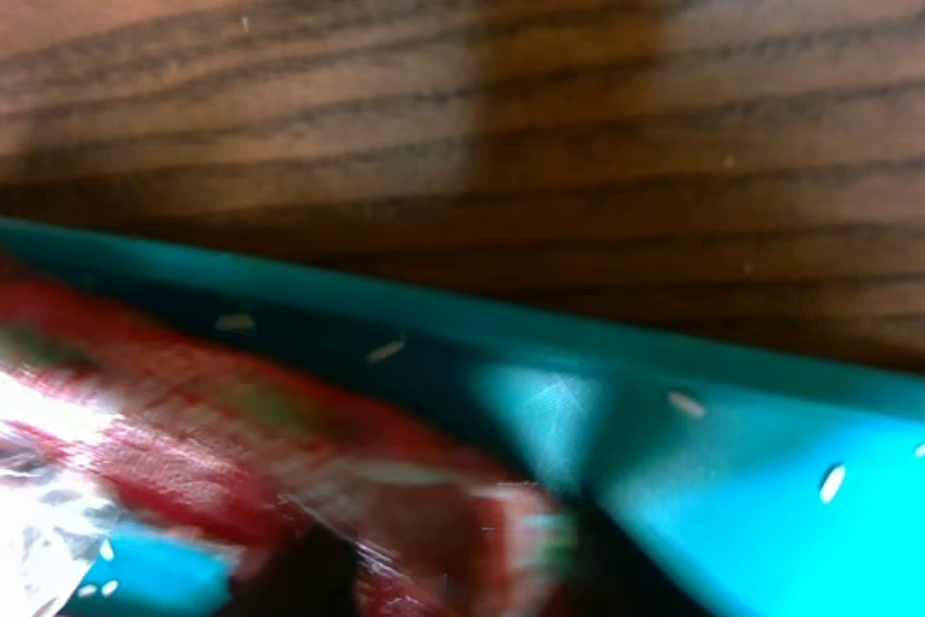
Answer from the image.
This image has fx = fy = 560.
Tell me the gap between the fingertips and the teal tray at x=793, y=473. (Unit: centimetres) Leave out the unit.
5.2

